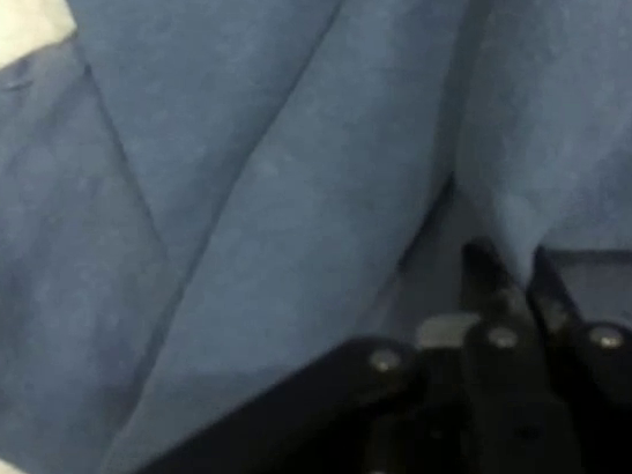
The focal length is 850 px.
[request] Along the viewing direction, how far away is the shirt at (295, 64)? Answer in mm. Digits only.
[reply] 174
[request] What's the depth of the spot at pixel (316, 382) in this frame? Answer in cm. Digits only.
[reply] 11.6
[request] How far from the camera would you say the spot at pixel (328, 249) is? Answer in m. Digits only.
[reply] 0.172
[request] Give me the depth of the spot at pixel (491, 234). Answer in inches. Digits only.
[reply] 6.0
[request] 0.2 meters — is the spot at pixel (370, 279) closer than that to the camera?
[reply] yes
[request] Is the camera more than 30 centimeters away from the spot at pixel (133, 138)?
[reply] no
